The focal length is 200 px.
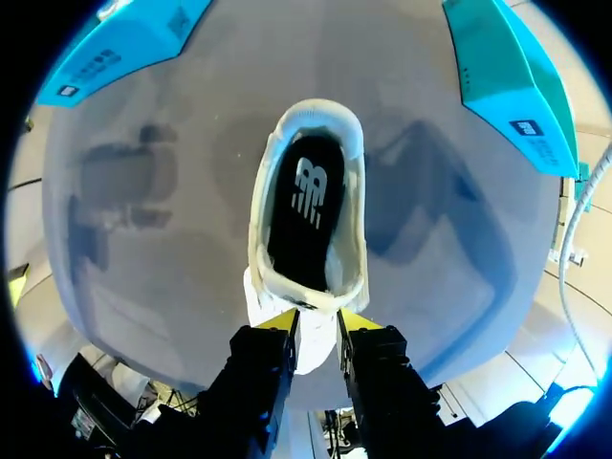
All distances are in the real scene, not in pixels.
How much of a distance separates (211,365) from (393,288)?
331 mm

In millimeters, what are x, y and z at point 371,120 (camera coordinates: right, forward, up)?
(58, 196, 130)

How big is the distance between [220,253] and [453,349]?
0.517 m

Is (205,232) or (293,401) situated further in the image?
(293,401)

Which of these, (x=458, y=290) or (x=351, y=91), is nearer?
(x=351, y=91)

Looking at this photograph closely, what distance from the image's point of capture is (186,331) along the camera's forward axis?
0.238 m

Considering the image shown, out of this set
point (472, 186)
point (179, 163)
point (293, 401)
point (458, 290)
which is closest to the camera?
point (179, 163)

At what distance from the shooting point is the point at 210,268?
8.56 inches

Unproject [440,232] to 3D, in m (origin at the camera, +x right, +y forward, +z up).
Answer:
(0.168, 0.246, 0.003)

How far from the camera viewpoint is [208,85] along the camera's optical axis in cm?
15.8

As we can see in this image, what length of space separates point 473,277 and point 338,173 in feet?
1.050

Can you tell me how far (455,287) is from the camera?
11.05 inches

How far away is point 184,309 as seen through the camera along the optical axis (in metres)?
0.228

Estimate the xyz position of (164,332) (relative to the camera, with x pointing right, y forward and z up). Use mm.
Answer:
(-261, 235, -163)

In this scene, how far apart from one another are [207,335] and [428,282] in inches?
13.51

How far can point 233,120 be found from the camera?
17.8 cm

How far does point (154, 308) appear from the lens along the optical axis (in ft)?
0.727

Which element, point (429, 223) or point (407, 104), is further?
point (429, 223)

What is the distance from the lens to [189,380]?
0.889ft

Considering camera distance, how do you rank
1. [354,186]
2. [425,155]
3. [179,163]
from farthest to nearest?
1. [425,155]
2. [179,163]
3. [354,186]

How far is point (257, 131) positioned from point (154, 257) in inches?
8.31

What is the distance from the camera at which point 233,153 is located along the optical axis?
188 mm

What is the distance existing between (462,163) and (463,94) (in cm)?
11.6
